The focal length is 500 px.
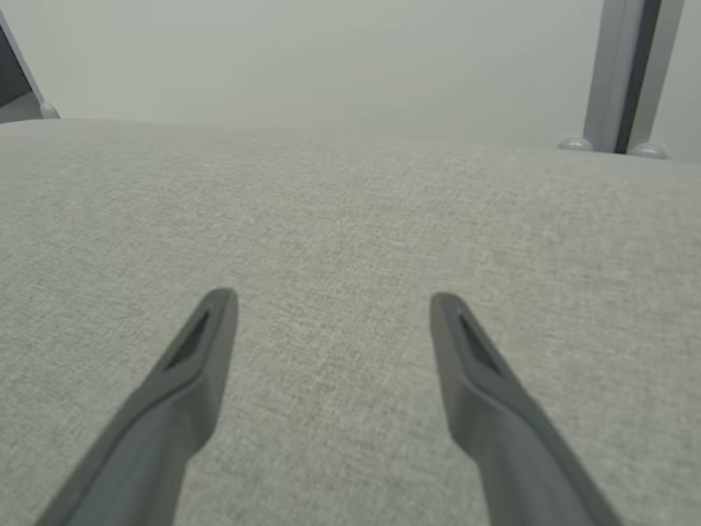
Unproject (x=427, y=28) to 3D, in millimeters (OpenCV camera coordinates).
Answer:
(84, -257, 545)

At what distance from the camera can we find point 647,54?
1.544 feet

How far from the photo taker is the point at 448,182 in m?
0.252

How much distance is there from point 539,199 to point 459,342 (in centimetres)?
15.8

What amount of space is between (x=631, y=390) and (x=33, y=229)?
282 mm

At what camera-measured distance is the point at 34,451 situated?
14.2 cm

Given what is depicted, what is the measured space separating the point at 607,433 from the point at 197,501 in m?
0.106

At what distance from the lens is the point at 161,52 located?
747 millimetres

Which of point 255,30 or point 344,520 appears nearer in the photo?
point 344,520

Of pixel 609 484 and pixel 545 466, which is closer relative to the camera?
pixel 545 466

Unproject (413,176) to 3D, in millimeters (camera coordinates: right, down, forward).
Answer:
(33, -46, 262)

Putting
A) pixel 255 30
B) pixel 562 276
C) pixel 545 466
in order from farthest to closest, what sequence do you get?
1. pixel 255 30
2. pixel 562 276
3. pixel 545 466

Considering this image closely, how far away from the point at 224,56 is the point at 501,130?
39.6 cm

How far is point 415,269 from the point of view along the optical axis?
0.189 meters

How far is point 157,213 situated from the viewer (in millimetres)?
253

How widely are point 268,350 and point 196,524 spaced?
0.189 ft

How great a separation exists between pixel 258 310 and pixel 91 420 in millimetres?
64

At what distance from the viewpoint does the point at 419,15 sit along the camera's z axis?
541mm

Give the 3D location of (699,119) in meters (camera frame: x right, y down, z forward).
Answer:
(0.334, -0.138, 0.472)

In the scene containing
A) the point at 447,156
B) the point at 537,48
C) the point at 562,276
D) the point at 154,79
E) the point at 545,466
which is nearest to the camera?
the point at 545,466

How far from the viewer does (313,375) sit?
0.150 m

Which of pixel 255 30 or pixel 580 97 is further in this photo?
pixel 255 30

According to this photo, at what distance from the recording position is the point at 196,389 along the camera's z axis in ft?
0.257
